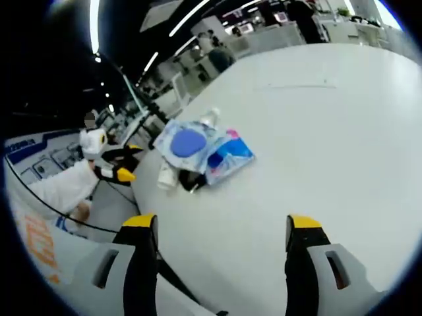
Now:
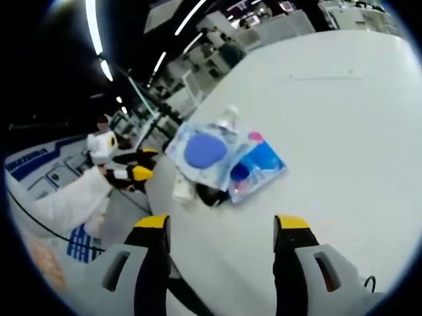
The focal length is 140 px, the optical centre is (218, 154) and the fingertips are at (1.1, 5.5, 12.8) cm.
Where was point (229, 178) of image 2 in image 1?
[206, 163]
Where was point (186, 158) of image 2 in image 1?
[172, 149]
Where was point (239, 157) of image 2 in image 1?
[215, 147]
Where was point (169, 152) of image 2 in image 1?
[157, 144]
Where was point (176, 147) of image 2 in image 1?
[163, 140]
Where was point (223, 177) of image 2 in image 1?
[201, 161]
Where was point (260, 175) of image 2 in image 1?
[232, 161]
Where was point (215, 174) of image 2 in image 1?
[195, 160]
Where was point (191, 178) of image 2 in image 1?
[175, 165]
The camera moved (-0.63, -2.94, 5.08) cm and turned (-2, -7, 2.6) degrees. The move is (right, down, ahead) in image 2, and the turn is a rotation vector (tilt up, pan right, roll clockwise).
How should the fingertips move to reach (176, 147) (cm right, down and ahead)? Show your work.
Same point in image 1: (163, 140)
Lens distortion: small
Without the rotation = (163, 140) rotated by (2, 7, -2.6) degrees = (181, 138)
Shift in y = 138 − 147 = -9 px, too small to triangulate
Depth by eye ≈ 33.8 cm
Right of the camera ≈ -10.5 cm
Down from the camera ≈ -1.9 cm
From the fingertips = (right, down, depth) − fingertips = (-10.5, -1.9, 33.8) − (1.1, 5.5, 12.8) = (-11.6, -7.4, 21.0) cm
Between the fingers? no
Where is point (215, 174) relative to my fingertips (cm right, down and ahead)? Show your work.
Same point in image 1: (195, 160)
Lens distortion: small
Without the rotation = (195, 160) rotated by (2, 7, -2.6) degrees = (212, 156)
Shift in y = 156 − 174 = -18 px
Pixels from centre = 156 − 154 = 2 px
Depth = (focal length × move down − pixels from centre × move ahead) ÷ shift = (140 × (-2.94) − 2 × 5.08) ÷ (-18) = (-411.6 − 10.16) ÷ (-18) = -421.76 ÷ (-18) = 23.4 cm
Right of the camera = (x − centre x) × depth ÷ focal length = (215 − 218) × 23.4 ÷ 140 = -0.5 cm
Down from the camera = (y − centre y) × depth ÷ focal length = (174 − 154) × 23.4 ÷ 140 = 3.3 cm
From the fingertips = (right, down, depth) − fingertips = (-0.5, 3.3, 23.4) − (1.1, 5.5, 12.8) = (-1.6, -2.2, 10.6) cm
Between the fingers? no
